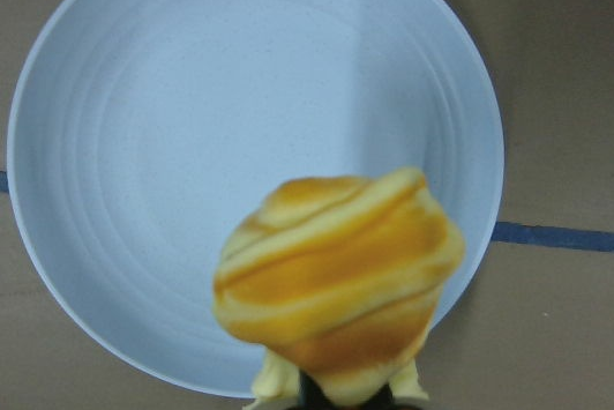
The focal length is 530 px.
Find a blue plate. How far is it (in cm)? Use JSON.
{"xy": [216, 135], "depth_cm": 23.3}
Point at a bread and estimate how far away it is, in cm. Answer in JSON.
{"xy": [341, 287], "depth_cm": 11.6}
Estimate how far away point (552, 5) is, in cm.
23.1
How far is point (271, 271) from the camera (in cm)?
11.8
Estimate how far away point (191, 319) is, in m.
0.245
